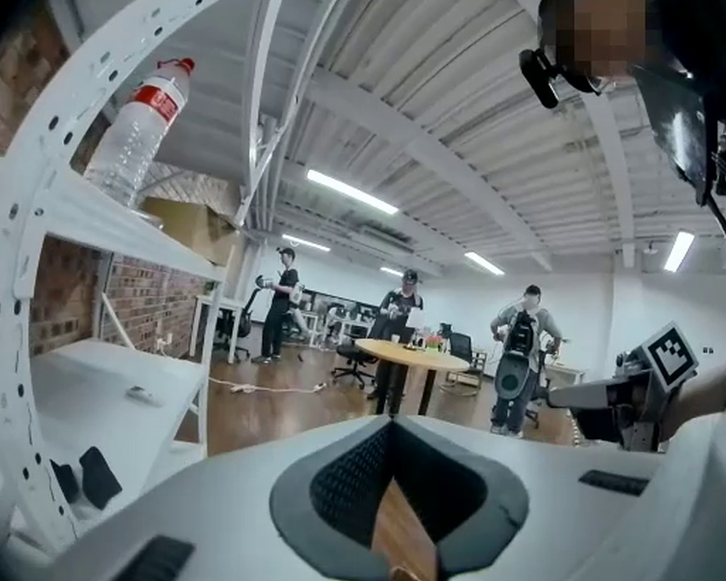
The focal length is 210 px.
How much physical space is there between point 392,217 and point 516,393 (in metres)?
3.263

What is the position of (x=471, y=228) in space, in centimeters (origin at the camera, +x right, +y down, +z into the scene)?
(190.0, -112.9, 344.8)

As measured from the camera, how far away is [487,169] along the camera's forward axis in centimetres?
209.1

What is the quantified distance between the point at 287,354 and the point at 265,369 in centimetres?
94.2

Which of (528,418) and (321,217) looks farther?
(321,217)

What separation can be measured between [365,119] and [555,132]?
1.776 m

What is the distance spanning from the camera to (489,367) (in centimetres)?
366.3

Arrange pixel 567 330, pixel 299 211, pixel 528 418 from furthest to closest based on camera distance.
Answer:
pixel 299 211 → pixel 567 330 → pixel 528 418

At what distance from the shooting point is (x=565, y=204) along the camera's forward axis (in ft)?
6.518

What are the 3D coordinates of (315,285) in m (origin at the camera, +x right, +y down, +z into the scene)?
(-1.156, -0.124, 5.237)

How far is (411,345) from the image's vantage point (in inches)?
71.55

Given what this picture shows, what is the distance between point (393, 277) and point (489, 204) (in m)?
3.152

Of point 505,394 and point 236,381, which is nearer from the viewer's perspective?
point 505,394

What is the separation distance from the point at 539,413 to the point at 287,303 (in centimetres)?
380.0

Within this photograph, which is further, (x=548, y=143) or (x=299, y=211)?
(x=299, y=211)

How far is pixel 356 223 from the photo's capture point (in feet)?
14.618

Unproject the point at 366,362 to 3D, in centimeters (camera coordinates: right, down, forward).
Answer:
(3.3, 94.6, 274.9)

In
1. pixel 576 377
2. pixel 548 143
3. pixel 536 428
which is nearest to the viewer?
pixel 548 143

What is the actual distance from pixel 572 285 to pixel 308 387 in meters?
4.587

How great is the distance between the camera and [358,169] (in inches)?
112.54

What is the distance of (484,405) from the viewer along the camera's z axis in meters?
2.339

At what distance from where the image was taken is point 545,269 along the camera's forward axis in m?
3.290

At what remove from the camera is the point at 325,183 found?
7.877 feet
